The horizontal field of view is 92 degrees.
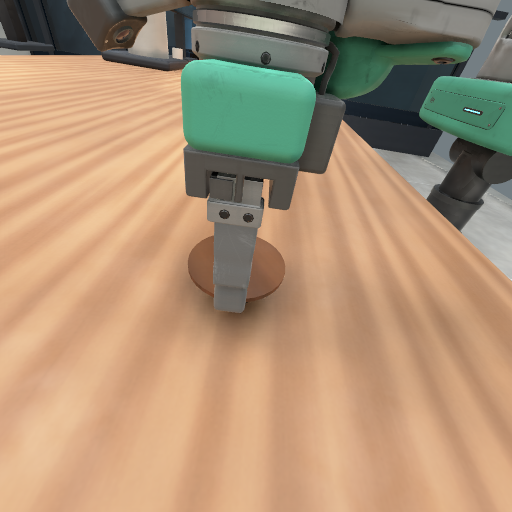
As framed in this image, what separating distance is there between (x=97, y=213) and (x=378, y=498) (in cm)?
32.9

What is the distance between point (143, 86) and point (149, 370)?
45.09 inches

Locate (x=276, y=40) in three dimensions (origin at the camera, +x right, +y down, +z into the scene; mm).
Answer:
(8, -81, 92)

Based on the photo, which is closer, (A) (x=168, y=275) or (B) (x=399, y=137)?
(A) (x=168, y=275)

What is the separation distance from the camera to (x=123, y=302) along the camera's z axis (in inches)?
7.47

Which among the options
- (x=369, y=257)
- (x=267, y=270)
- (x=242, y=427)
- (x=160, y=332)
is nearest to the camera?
(x=242, y=427)

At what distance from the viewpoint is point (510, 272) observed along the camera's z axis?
5.448 ft

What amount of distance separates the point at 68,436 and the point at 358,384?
169mm

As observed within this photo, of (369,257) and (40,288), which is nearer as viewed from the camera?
(40,288)

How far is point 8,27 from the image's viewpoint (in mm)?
1288

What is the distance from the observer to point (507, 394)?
0.175 meters

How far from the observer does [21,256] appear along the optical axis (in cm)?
21.1

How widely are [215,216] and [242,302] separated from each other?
0.067m

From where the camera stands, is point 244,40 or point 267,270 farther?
point 267,270

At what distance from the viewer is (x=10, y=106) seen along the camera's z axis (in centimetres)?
52.9

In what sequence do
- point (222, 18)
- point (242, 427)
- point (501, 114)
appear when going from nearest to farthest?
point (222, 18) < point (242, 427) < point (501, 114)

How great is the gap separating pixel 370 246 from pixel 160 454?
0.280m

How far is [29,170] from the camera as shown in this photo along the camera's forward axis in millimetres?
327

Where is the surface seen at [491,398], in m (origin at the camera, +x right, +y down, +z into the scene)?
(0.164, 0.099, 0.171)

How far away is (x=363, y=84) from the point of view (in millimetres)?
134

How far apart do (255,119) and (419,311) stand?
0.228 metres

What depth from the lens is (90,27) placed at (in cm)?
12.3

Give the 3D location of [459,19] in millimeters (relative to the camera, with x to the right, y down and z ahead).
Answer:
(82, -95, 99)
